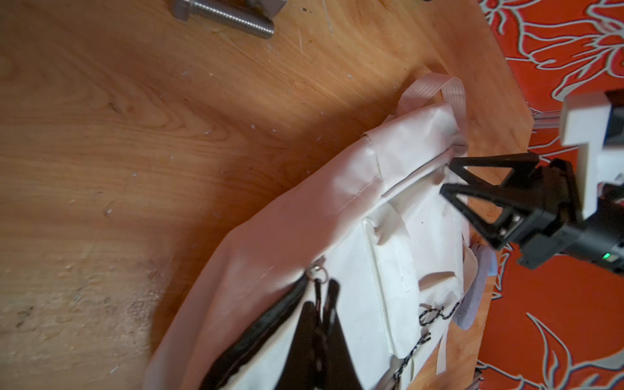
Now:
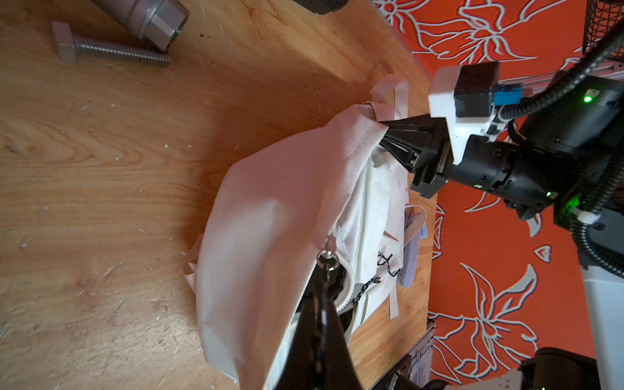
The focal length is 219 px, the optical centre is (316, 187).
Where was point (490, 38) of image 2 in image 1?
[621, 47]
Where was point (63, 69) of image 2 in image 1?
[172, 28]
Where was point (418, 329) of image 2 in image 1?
[464, 378]
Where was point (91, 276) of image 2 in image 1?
[163, 256]
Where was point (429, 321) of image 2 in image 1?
[476, 371]
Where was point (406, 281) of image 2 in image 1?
[465, 322]
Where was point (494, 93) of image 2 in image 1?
moved
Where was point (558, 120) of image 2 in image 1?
moved
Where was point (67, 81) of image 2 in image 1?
[174, 41]
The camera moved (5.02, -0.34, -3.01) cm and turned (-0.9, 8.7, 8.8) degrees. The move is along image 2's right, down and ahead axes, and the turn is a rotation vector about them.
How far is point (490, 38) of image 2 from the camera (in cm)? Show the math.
In image 1: (621, 47)
Lens distortion: small, but non-square pixels can throw off triangulation
Depth by eye ≈ 50.0 cm
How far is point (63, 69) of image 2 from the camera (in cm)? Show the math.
In image 1: (172, 28)
Lens distortion: small, but non-square pixels can throw off triangulation
Depth by eye ≈ 15.1 cm
